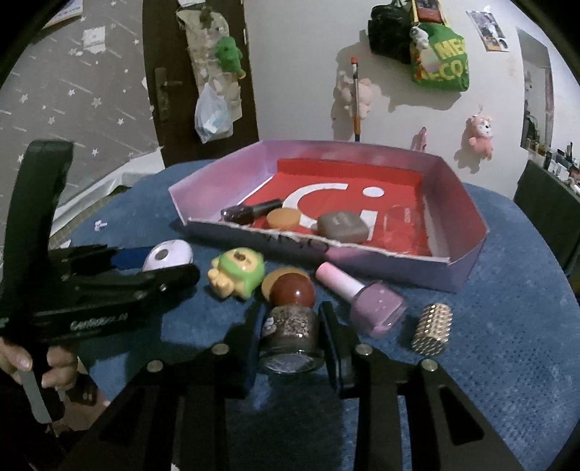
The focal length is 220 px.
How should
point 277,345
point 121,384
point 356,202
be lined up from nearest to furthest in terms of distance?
point 277,345, point 121,384, point 356,202

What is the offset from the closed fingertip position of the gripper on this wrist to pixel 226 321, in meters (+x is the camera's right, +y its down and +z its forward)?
(-0.052, 0.018, 0.035)

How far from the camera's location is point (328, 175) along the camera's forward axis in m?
0.36

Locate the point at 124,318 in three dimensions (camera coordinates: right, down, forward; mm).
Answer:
(-84, 34, 85)

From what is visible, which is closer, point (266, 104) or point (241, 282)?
point (241, 282)

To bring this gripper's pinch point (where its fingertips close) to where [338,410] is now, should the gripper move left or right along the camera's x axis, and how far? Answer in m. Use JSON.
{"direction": "right", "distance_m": 0.027}

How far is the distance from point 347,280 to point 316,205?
0.504 feet

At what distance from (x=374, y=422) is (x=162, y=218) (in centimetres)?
37.1

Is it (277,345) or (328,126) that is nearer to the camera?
(277,345)

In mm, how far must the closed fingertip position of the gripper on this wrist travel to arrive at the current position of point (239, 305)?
65

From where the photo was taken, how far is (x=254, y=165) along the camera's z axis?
369 mm

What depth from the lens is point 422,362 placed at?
65mm

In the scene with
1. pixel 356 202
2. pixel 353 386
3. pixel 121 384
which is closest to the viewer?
pixel 353 386

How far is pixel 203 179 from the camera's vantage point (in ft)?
0.89

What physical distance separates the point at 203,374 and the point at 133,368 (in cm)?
12.8

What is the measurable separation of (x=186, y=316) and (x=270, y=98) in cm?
145.7

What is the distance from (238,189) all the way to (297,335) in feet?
0.97

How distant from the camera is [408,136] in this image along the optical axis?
39.98 inches

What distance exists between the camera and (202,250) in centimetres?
23.9

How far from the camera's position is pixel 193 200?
261 millimetres

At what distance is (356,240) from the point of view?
21.4 centimetres

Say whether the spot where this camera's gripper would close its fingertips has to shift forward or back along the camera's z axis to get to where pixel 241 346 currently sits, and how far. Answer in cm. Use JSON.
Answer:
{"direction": "back", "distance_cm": 4.8}

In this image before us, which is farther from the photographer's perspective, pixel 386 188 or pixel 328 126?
pixel 328 126

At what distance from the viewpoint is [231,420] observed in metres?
0.10

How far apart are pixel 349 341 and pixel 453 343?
0.354 feet

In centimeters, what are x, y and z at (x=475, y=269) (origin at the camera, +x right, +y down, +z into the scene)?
(19.4, 1.9, 17.4)

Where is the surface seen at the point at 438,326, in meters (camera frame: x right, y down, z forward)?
(0.096, 0.049, 0.115)
